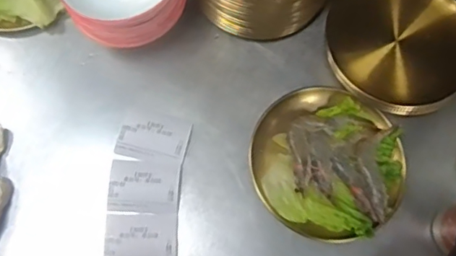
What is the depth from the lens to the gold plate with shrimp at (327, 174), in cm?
55.9
